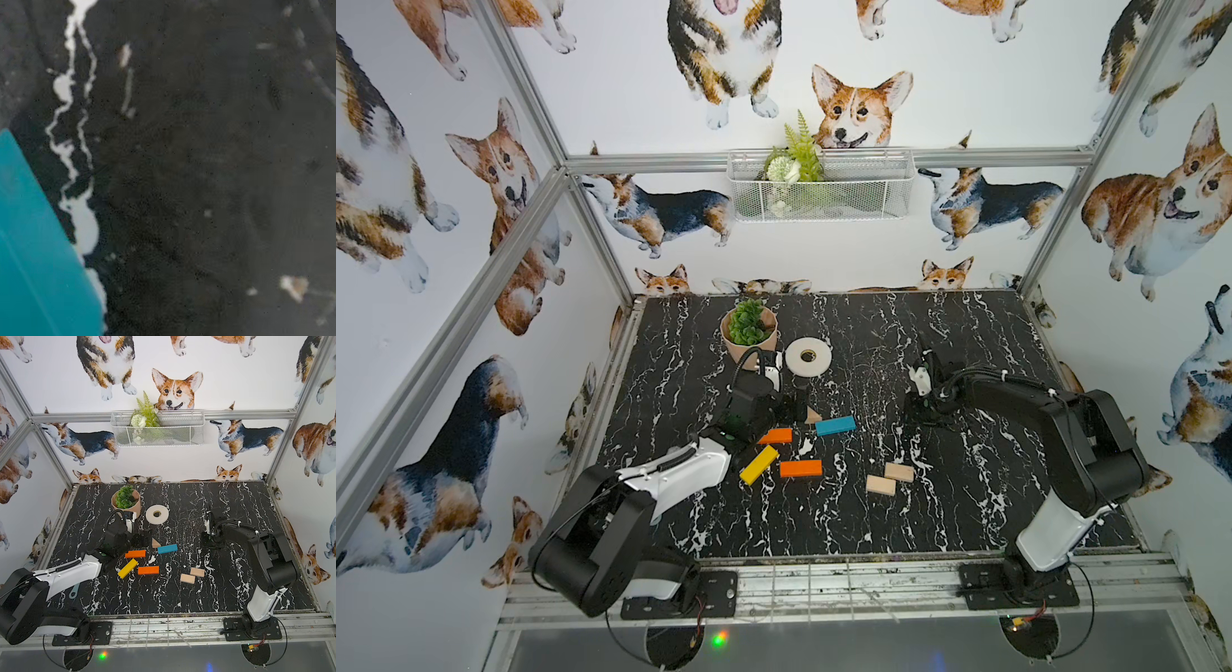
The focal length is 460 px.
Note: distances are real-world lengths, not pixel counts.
As the crow flies, the spot at pixel 137,208 to the spot at pixel 77,246 is 1.4 cm.
The depth of the spot at pixel 137,208 is 9.8 cm.
The real-world distance between the spot at pixel 34,105 and the spot at pixel 161,141 is approximately 2.5 cm.
Relative to the camera, the spot at pixel 155,286 sits at a depth of 10.3 cm.
The range from the camera to the spot at pixel 262,127 is 9.6 cm.
